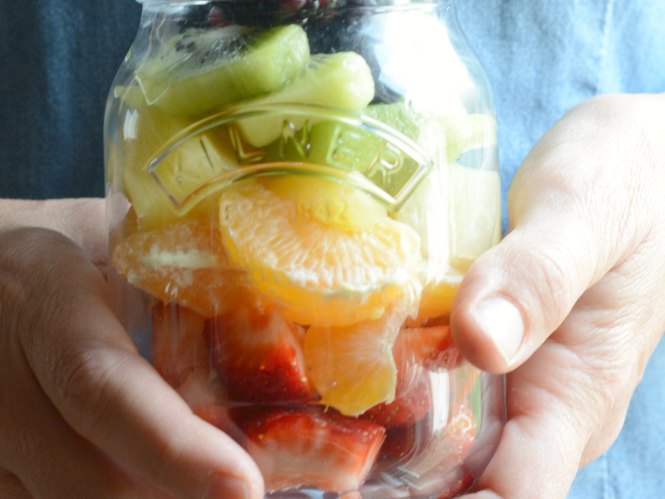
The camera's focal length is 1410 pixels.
[INFO] depth at the orange segment at [318, 260] (inches): 11
[INFO] the red strawberry piece at [312, 447] camera range (inches): 12
[INFO] the glass jar distance from viewpoint (inches): 12
[INFO] distance camera to the kiwi slice at [222, 69] (inches): 12
[INFO] the spot at [214, 449] distance to camera (inches): 11
[INFO] line length the spot at [658, 247] to the kiwi slice at [222, 69] (inches): 5
[INFO] distance camera to the spot at [76, 67] (inches): 17
[INFO] distant one of the spot at [550, 265], the spot at [658, 247]: spot at [658, 247]
